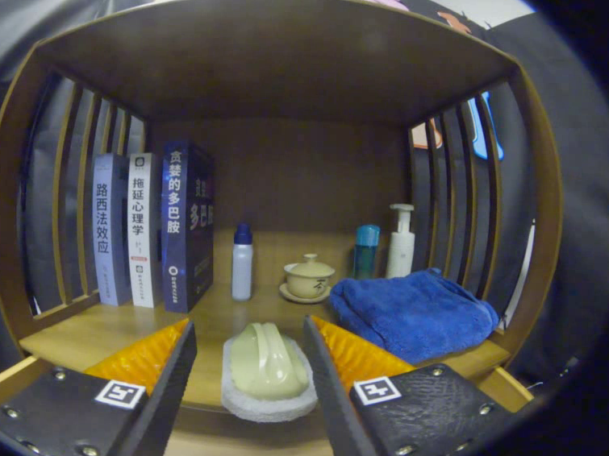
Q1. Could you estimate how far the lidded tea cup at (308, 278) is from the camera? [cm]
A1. 38.5 centimeters

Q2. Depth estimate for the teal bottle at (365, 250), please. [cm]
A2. 42.4 centimeters

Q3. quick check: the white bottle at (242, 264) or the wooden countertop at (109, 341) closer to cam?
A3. The wooden countertop

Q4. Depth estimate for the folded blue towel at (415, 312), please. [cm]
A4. 25.4 centimeters

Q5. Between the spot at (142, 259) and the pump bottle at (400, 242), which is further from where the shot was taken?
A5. The pump bottle at (400, 242)

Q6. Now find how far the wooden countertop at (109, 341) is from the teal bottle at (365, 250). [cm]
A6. 38.9 centimeters

